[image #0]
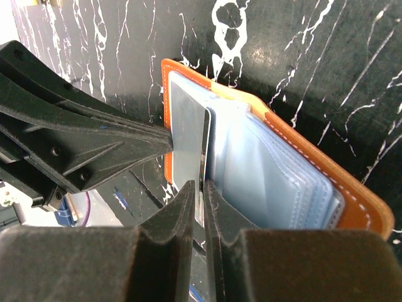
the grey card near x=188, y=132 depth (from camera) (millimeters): 155
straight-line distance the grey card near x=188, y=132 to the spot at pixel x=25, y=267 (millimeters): 128
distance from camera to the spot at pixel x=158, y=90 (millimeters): 191
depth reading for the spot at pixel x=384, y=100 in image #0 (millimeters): 87
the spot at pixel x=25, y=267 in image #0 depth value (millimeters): 30
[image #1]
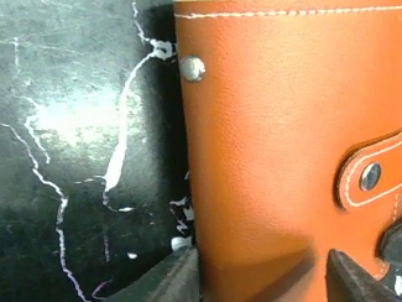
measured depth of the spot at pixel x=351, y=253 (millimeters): 161
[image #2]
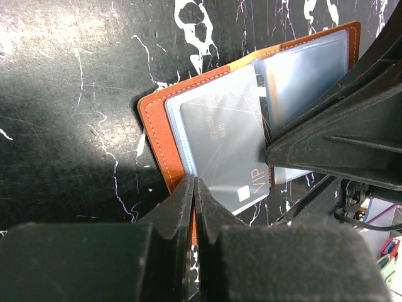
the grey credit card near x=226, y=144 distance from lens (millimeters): 148
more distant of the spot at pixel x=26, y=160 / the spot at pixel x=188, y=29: spot at pixel x=188, y=29
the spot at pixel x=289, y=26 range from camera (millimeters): 192
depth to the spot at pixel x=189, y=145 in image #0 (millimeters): 158
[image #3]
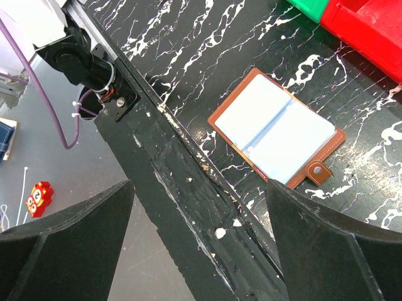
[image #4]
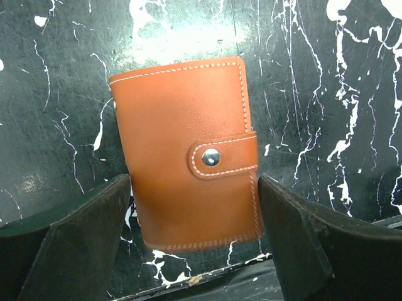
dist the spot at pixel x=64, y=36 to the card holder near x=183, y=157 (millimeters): 99
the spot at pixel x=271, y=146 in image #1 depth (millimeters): 129
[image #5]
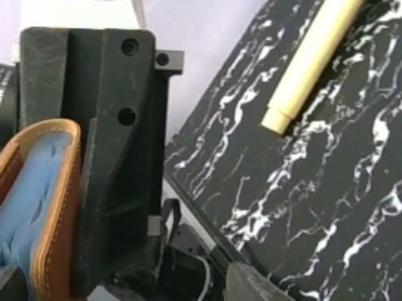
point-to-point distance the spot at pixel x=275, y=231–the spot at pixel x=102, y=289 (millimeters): 318
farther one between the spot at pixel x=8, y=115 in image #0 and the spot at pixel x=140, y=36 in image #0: spot at pixel x=140, y=36 in image #0
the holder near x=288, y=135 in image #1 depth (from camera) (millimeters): 131
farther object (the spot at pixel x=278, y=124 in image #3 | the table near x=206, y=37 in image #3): table near x=206, y=37 in image #3
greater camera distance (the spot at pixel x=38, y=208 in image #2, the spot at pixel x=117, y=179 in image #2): spot at pixel x=117, y=179 in image #2
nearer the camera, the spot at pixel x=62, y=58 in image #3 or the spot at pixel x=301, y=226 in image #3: spot at pixel x=301, y=226 in image #3
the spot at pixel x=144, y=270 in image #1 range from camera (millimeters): 142
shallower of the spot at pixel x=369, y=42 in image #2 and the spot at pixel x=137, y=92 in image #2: spot at pixel x=137, y=92 in image #2
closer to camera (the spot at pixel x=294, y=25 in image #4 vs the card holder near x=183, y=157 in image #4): card holder near x=183, y=157 in image #4
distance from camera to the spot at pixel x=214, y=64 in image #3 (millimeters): 393
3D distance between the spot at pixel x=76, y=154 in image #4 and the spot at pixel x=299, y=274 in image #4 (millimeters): 140
